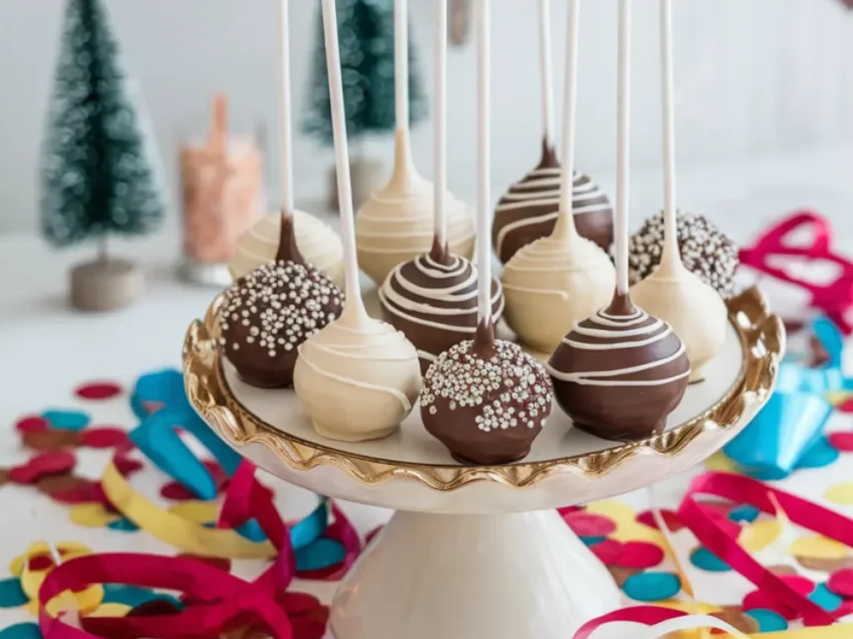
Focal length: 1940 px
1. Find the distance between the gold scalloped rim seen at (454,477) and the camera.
About 57.0 centimeters from the camera.
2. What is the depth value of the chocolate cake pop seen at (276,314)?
The chocolate cake pop seen at (276,314) sits about 62.4 centimeters away.
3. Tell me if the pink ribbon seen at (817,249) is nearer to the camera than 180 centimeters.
Yes.
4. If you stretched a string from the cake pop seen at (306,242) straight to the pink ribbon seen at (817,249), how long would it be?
~30.8 centimeters
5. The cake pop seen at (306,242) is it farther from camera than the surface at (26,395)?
No.
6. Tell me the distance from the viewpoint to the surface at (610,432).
Around 59.1 centimeters.
